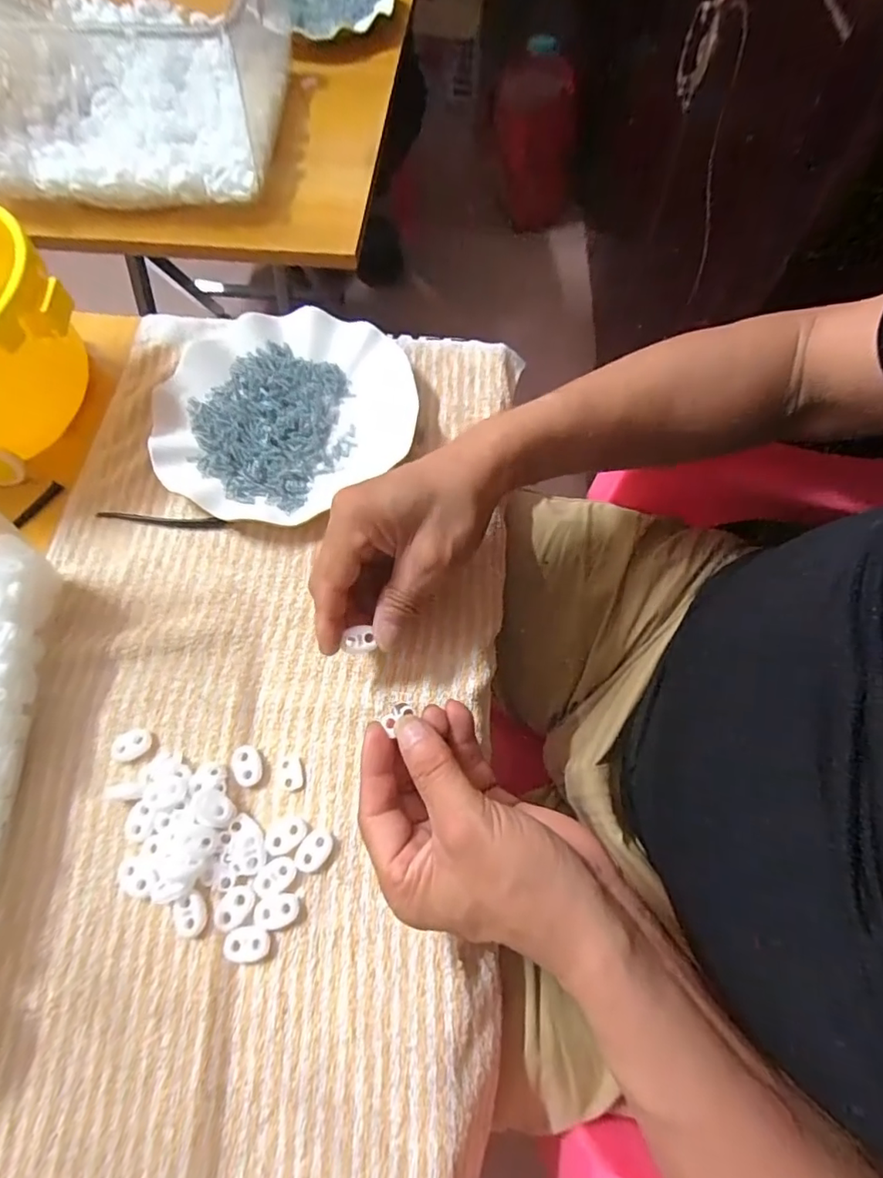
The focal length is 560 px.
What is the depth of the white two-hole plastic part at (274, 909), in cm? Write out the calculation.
Edges: (253, 912), (300, 912)
Physical span ≈ 2.4 cm
Span in the image = 300 − 253 = 47 px
Distance from the camera = focal length × physical span / span in the image = 560 × 2.4 / 47 = 28.6 cm
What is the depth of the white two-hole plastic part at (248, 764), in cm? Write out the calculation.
Edges: (246, 745), (246, 788)
Physical span ≈ 2.5 cm
Span in the image = 788 − 745 = 43 px
Distance from the camera = focal length × physical span / span in the image = 560 × 2.5 / 43 = 32.6 cm
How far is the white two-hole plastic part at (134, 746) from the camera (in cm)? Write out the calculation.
Edges: (110, 756), (153, 736)
Physical span ≈ 2.7 cm
Span in the image = √((153 − 110)² + (756 − 736)²) = 47 px
Distance from the camera = focal length × physical span / span in the image = 560 × 2.7 / 47 = 32.2 cm
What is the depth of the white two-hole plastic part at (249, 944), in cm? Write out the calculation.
Edges: (223, 944), (270, 944)
Physical span ≈ 2.4 cm
Span in the image = 270 − 223 = 47 px
Distance from the camera = focal length × physical span / span in the image = 560 × 2.4 / 47 = 28.6 cm
